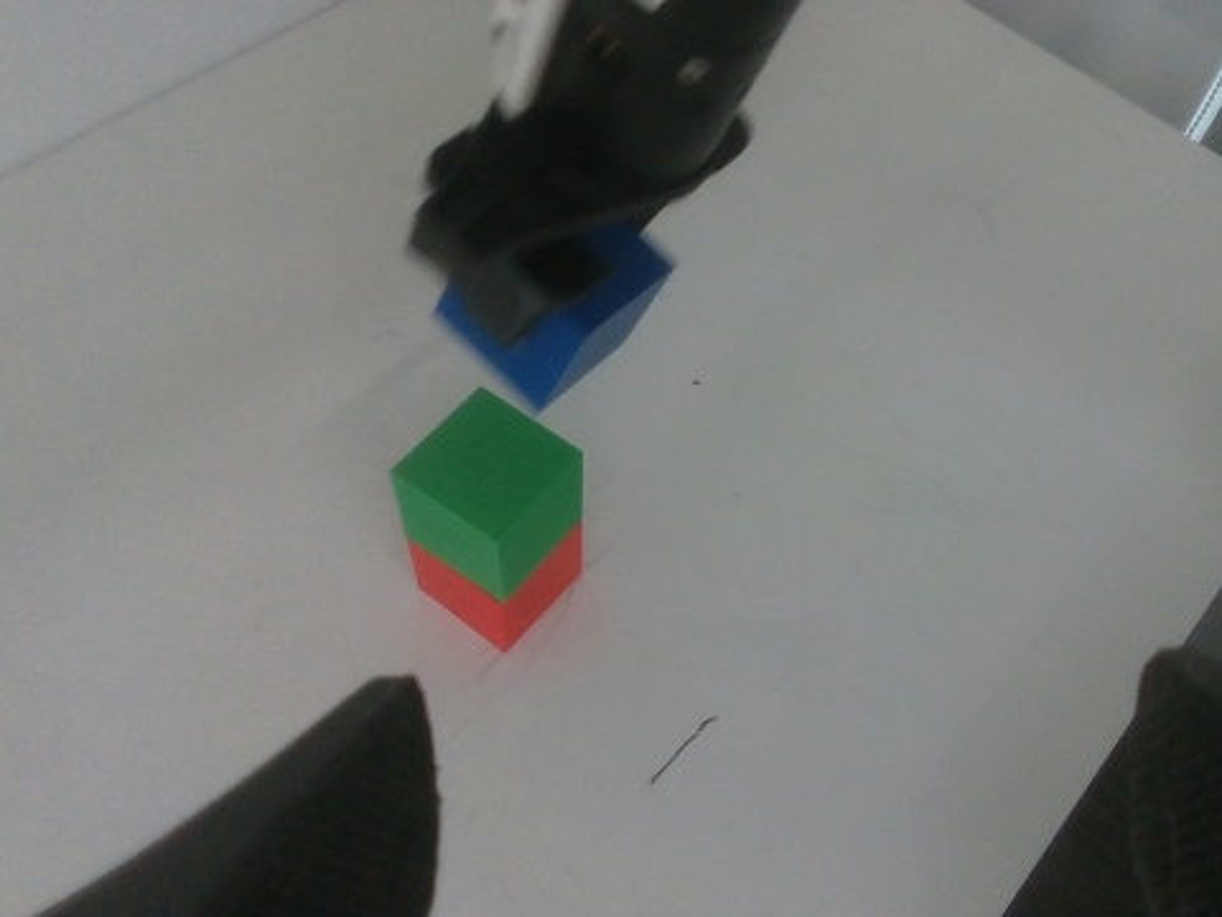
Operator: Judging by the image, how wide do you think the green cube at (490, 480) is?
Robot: 0.067 metres
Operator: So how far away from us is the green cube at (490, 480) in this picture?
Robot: 0.417 metres
